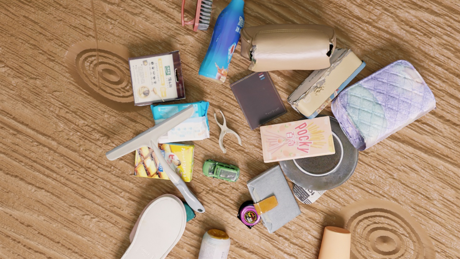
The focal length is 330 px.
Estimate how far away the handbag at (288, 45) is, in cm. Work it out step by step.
Endpoints: (241, 48), (335, 45)
True size ≈ 20.5 cm
Apparent size = √((335 - 241)² + (48 - 45)²) = 94 px
Depth = focal length × true size / apparent size = 330 × 20.5 / 94 = 72.0 cm
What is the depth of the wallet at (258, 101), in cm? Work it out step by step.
Endpoints: (246, 76), (269, 121)
True size ≈ 12.1 cm
Apparent size = √((269 - 246)² + (121 - 76)²) = 51 px
Depth = focal length × true size / apparent size = 330 × 12.1 / 51 = 78.3 cm
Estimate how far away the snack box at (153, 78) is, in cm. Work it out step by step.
Endpoints: (131, 82), (182, 74)
True size ≈ 12.1 cm
Apparent size = √((182 - 131)² + (82 - 74)²) = 52 px
Depth = focal length × true size / apparent size = 330 × 12.1 / 52 = 76.8 cm
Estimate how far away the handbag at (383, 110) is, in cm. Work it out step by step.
Endpoints: (341, 128), (423, 78)
True size ≈ 21.1 cm
Apparent size = √((423 - 341)² + (128 - 78)²) = 96 px
Depth = focal length × true size / apparent size = 330 × 21.1 / 96 = 72.5 cm
